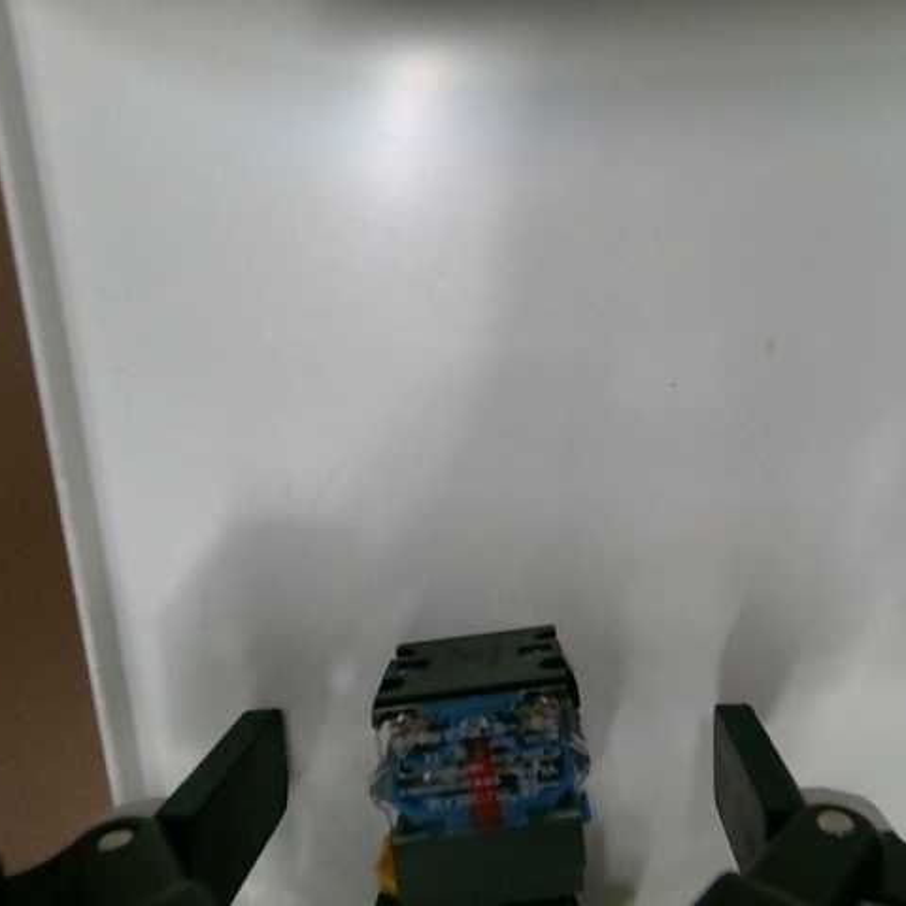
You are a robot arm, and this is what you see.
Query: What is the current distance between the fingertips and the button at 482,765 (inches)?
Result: about 1.6 inches
